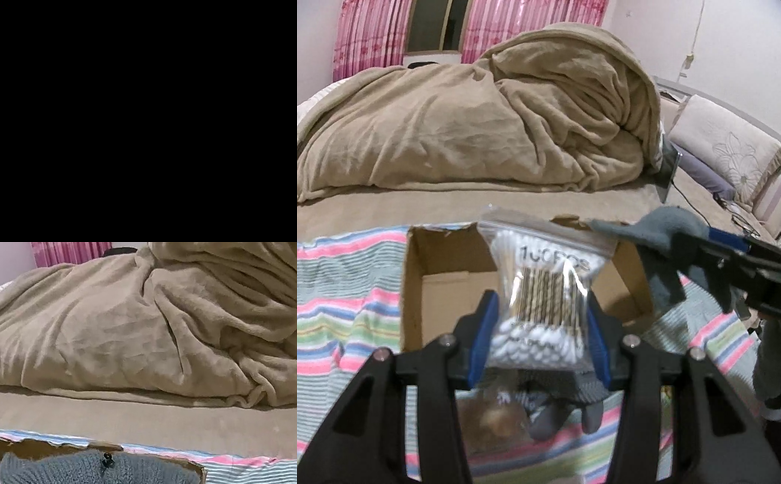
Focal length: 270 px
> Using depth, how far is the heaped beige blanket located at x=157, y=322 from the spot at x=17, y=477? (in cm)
38 cm
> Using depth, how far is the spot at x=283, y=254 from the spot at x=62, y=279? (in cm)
56 cm
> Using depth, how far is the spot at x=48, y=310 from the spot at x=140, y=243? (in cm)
243 cm
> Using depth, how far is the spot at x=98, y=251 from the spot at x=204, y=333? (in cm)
257 cm
